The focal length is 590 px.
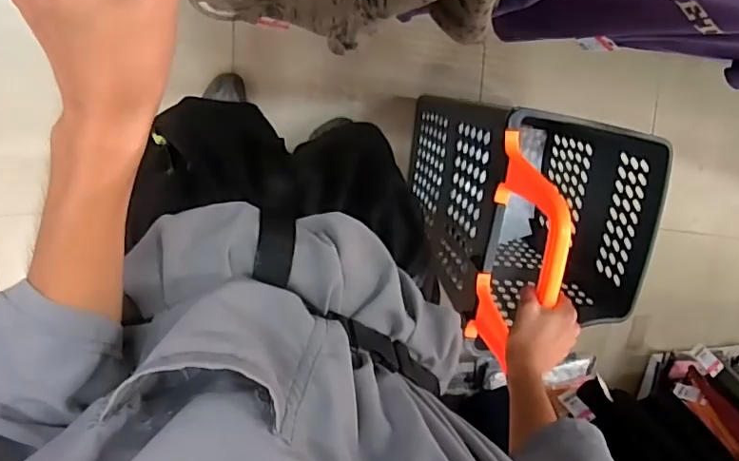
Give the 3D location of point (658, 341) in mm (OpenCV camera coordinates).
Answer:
(1131, 369, 2033)

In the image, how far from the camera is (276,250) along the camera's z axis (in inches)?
14.48

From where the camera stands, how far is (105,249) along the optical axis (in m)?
0.264

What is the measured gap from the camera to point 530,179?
0.714 meters

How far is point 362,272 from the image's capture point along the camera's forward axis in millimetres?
395

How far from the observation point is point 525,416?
1.742 ft

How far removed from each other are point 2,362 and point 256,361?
0.467 feet

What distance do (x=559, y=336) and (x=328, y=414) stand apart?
1.328 ft

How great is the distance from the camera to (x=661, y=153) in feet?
3.461

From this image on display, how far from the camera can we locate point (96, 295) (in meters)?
0.271

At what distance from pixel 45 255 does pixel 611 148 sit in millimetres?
1179

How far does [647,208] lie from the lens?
3.638 feet

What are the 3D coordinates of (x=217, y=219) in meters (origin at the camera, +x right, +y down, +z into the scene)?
(-0.095, -0.008, 0.362)

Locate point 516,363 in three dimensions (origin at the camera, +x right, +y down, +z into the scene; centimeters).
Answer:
(15.7, 13.3, 59.1)

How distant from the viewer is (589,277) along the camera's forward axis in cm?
123.3
